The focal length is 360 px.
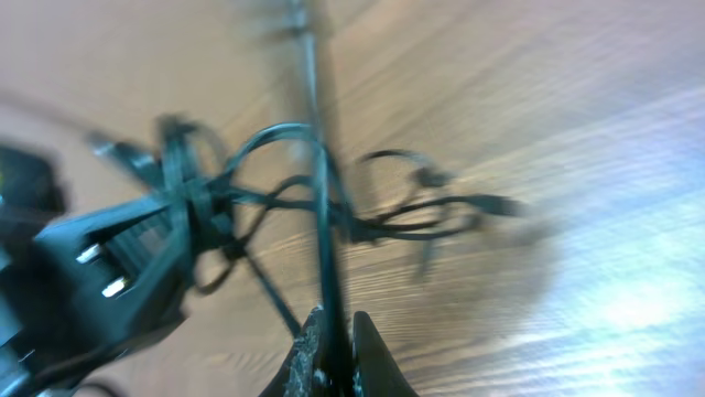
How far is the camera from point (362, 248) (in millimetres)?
444

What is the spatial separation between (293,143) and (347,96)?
0.136 m

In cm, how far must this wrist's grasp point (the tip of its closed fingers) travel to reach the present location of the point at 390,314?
30.8

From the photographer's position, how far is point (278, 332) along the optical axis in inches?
20.03

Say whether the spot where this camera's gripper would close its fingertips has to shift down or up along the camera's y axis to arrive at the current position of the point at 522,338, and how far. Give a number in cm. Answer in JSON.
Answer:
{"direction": "down", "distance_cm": 8.1}

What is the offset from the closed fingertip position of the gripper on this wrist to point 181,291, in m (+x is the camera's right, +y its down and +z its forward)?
(-0.088, 0.015, 0.092)

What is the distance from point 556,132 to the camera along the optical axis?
0.320m

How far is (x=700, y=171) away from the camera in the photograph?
244 mm

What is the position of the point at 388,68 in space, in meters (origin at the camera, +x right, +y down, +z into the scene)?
(0.056, -0.183, 0.514)

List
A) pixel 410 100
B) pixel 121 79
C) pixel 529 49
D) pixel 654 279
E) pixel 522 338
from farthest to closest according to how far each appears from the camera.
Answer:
pixel 121 79 > pixel 410 100 > pixel 529 49 > pixel 522 338 > pixel 654 279

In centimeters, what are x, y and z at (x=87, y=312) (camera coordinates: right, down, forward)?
(-11.6, 5.1, 15.7)

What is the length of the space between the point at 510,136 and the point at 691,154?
0.133 meters

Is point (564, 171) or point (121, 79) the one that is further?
point (121, 79)

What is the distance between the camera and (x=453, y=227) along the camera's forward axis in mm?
364

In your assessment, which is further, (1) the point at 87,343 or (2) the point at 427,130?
(2) the point at 427,130

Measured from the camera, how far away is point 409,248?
395 mm

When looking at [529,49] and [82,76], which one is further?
[82,76]

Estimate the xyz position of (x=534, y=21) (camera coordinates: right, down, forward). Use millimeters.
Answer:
(193, -182, 369)

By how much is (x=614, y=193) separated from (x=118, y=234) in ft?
1.102

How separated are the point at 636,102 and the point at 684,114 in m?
0.032

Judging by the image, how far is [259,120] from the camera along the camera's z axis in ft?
2.519

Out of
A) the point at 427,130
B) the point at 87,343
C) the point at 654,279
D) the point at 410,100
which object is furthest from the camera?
the point at 410,100

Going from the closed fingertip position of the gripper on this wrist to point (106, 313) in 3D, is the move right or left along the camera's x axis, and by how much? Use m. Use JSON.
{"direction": "left", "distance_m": 0.108}

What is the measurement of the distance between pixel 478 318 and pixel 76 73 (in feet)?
2.942

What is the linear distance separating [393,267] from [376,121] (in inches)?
8.17

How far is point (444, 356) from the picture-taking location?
0.331 metres

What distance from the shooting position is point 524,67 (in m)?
0.362
